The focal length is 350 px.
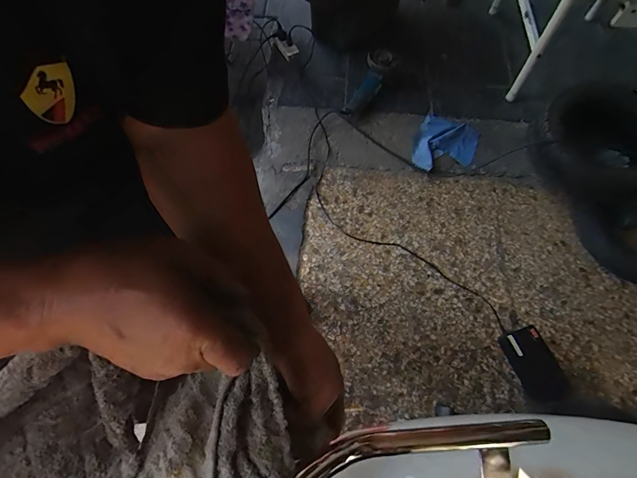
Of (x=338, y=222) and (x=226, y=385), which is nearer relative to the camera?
(x=226, y=385)

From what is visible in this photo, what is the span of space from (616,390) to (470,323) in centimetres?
37.8

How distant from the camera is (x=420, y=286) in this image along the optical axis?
1051 mm

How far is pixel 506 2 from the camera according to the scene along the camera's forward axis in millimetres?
1316

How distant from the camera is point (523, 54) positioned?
45.63 inches

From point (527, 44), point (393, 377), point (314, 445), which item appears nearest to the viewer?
point (314, 445)

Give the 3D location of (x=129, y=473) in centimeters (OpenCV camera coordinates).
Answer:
(-13.0, 16.0, 24.0)

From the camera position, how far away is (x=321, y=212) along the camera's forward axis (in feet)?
3.843

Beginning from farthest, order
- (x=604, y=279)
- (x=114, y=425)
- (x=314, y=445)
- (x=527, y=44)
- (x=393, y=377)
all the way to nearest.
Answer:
1. (x=527, y=44)
2. (x=604, y=279)
3. (x=393, y=377)
4. (x=314, y=445)
5. (x=114, y=425)

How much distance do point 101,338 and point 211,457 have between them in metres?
0.106

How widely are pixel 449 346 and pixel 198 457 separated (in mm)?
864

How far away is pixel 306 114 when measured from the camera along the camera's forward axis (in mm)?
1249

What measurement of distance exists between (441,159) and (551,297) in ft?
1.811

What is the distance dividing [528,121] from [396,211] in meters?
0.562

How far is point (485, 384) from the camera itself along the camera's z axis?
0.921m

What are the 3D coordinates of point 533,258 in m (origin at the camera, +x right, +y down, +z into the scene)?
(0.659, 0.061, 1.077)

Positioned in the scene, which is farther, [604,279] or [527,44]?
[527,44]

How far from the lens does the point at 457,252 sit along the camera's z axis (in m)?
1.095

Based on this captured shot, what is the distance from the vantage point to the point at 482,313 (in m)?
0.999

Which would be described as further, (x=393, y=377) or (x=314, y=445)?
(x=393, y=377)

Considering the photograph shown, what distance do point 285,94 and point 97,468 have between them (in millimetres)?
1259

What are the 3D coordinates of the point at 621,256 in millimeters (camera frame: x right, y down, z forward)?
(962, 57, 1113)

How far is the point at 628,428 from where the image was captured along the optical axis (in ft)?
1.305
